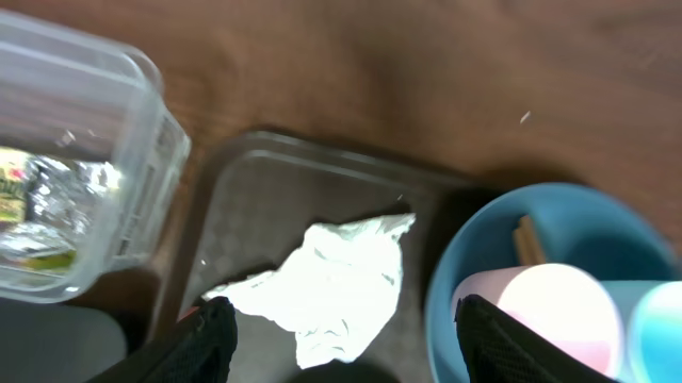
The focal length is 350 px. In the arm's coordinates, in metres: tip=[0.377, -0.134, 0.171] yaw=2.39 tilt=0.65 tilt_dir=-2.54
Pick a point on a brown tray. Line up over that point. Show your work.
Brown tray: pixel (282, 182)
Spot straight below the gripper: (306, 277)
Offset right in the picture ≈ -0.019 m
Offset up in the picture ≈ 0.072 m
Picture right, in the arm's axes = (cos(yaw), sin(yaw)) = (cos(2.39), sin(2.39)) = (-0.731, 0.683)
Picture up, in the arm's axes = (-sin(yaw), cos(yaw)) = (-0.683, -0.731)
Move = offset right · picture right + offset up · picture up = -0.019 · (-0.731, 0.683) + 0.072 · (-0.683, -0.731) = (-0.035, -0.066) m
Target = tip + move = (0.377, -0.134) + (-0.035, -0.066) = (0.342, -0.200) m
Length of the move = √((-0.035)² + (-0.066)²) = 0.075 m
Lined up already (within 0.02 m)? 0.075 ≥ 0.02, so no
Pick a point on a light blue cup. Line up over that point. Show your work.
Light blue cup: pixel (598, 238)
Spot straight below the gripper: (306, 277)
Offset right in the picture ≈ 0.232 m
Offset up in the picture ≈ 0.030 m
Picture right, in the arm's axes = (cos(yaw), sin(yaw)) = (cos(2.39), sin(2.39)) = (-0.731, 0.683)
Picture up, in the arm's axes = (-sin(yaw), cos(yaw)) = (-0.683, -0.731)
Move = offset right · picture right + offset up · picture up = 0.232 · (-0.731, 0.683) + 0.030 · (-0.683, -0.731) = (-0.190, 0.137) m
Target = tip + move = (0.377, -0.134) + (-0.190, 0.137) = (0.187, 0.003) m
Length of the move = √((-0.190)² + 0.137²) = 0.234 m
Lined up already (within 0.02 m)? 0.234 ≥ 0.02, so no
